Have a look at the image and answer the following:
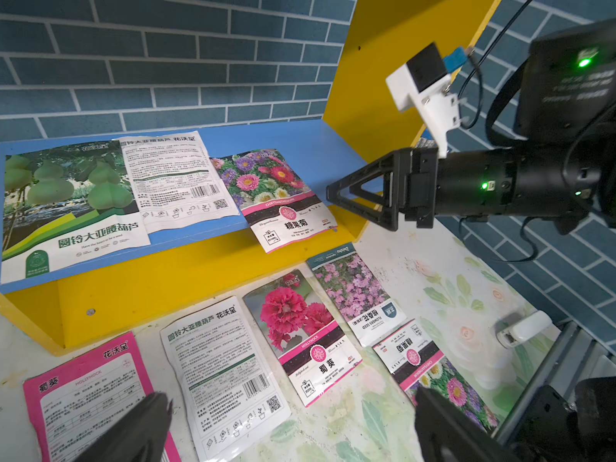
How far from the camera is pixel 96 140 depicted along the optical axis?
12.98 inches

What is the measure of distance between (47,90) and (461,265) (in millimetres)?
833

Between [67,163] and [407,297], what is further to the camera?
[407,297]

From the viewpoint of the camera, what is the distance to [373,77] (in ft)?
1.432

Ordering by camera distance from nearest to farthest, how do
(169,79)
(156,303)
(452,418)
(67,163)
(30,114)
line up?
(452,418) < (67,163) < (156,303) < (30,114) < (169,79)

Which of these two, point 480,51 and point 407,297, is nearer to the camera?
point 407,297

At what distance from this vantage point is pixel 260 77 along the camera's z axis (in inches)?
23.90

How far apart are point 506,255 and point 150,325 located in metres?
0.760

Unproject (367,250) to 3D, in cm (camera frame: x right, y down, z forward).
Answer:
(12.1, 4.1, 55.0)

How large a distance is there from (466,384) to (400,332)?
4.64 inches

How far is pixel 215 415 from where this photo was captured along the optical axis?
29.4 centimetres

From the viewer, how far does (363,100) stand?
45.9 centimetres

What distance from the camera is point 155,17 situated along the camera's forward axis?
432 mm

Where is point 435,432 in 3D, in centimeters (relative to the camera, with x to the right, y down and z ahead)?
(4.0, 6.0, 8.2)

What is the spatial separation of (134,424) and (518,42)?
0.768 m

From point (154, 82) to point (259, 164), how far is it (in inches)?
11.59

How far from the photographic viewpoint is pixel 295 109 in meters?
0.730

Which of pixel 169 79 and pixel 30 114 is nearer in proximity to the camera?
pixel 30 114

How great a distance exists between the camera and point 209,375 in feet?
1.046

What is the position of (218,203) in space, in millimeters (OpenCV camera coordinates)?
(-111, -30, 315)

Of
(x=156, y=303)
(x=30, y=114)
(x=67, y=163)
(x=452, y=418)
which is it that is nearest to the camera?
(x=452, y=418)

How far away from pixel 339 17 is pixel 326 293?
59.4 centimetres

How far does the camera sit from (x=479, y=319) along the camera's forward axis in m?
0.515
